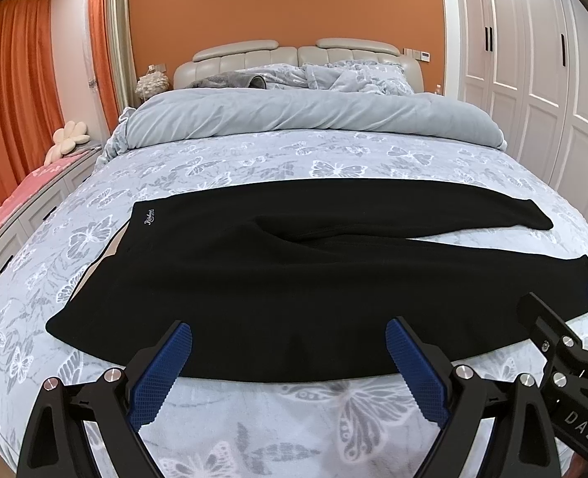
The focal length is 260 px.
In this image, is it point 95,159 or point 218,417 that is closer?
point 218,417

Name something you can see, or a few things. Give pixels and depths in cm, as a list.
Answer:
- pants (288, 285): 27.6 cm

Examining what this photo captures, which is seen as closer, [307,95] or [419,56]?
[307,95]

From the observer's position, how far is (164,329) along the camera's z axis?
0.23m

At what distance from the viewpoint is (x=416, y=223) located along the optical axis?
361 millimetres

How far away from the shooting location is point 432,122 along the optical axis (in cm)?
78.0

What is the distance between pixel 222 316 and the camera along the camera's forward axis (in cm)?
24.6

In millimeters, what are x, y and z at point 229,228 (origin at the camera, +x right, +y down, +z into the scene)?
(-83, -13, 320)

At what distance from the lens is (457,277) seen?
0.888ft

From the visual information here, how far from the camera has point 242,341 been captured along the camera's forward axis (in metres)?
0.23

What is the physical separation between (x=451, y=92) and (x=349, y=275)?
2414mm

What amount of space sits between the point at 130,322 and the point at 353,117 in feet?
2.89

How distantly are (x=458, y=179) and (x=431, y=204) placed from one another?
217 mm

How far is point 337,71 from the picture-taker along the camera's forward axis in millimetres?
1117

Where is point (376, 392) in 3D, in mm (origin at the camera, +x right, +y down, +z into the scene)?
(73, 134, 186)

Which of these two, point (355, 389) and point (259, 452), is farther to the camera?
point (355, 389)

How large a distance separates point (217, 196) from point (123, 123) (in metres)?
0.85

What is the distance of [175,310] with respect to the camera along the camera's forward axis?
9.81 inches
